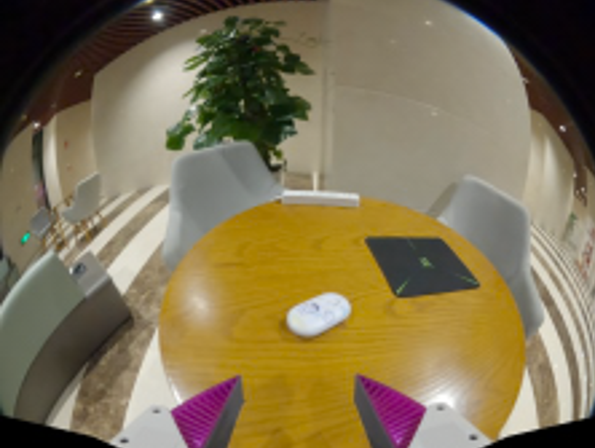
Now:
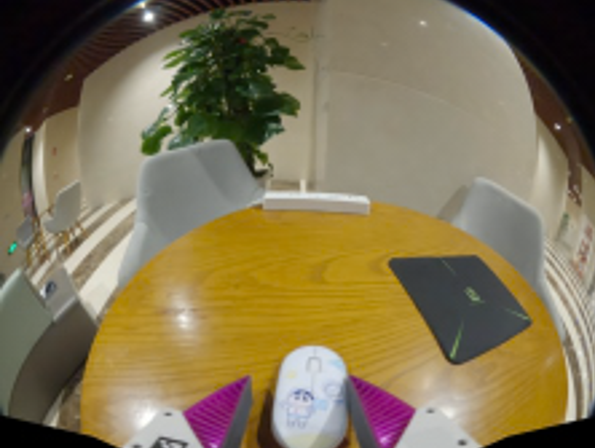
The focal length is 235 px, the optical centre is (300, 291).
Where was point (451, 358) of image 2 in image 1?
[397, 293]
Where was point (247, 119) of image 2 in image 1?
[264, 121]
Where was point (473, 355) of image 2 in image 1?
[413, 294]
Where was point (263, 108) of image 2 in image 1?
[279, 113]
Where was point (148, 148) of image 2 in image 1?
[172, 144]
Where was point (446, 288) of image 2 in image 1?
[404, 256]
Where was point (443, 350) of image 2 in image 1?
[392, 289]
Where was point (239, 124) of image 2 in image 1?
[257, 126]
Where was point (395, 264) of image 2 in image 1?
[369, 241]
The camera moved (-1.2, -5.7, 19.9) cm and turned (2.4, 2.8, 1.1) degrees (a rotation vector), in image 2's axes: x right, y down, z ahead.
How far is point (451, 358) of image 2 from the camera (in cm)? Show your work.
Same point in image 1: (397, 293)
Lens distortion: too large to triangulate
Depth by eye: about 21.6 cm
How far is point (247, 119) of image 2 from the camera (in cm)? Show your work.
Same point in image 1: (264, 121)
Lens distortion: too large to triangulate
Depth by eye: about 108.0 cm
